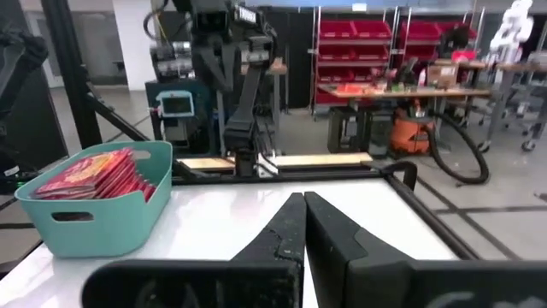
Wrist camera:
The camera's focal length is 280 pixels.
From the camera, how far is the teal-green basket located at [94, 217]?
0.41 m
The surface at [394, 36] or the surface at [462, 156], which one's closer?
the surface at [462, 156]
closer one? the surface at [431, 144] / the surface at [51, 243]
the surface at [51, 243]
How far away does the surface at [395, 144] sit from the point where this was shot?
2.99 m
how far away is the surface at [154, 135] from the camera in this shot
2.74 m
